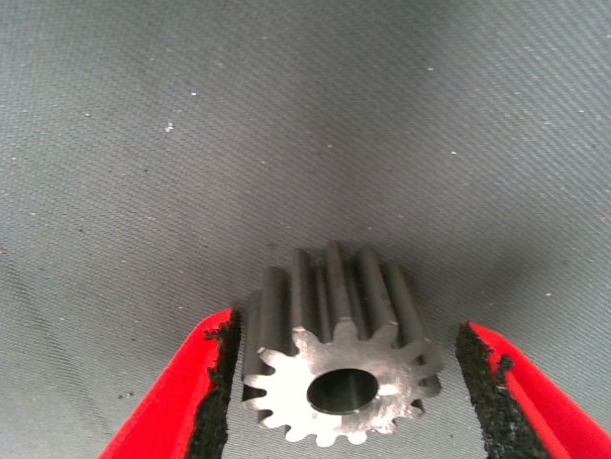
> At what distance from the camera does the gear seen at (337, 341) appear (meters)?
0.071 m.
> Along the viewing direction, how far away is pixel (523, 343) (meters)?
0.109 m.
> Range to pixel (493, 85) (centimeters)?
7.0 cm.
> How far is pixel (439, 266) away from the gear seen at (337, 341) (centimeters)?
3.6 cm.
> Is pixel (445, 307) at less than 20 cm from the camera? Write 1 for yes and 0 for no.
1
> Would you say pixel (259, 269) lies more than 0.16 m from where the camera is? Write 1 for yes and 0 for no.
0
